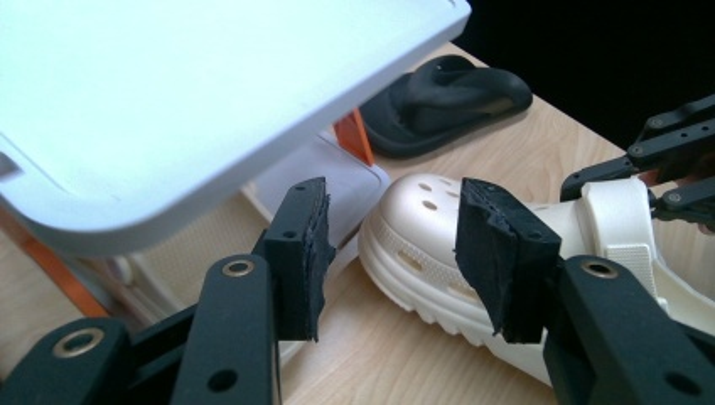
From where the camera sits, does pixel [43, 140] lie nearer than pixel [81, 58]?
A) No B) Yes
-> B
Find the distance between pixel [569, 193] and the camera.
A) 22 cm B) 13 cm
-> A
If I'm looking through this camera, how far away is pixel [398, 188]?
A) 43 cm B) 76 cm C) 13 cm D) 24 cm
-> D
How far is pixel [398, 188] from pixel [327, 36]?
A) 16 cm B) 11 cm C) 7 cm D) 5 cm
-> B
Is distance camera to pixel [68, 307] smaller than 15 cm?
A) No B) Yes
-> A
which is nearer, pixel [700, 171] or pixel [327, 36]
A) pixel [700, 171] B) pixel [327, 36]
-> B
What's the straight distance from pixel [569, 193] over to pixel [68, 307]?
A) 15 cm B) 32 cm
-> B
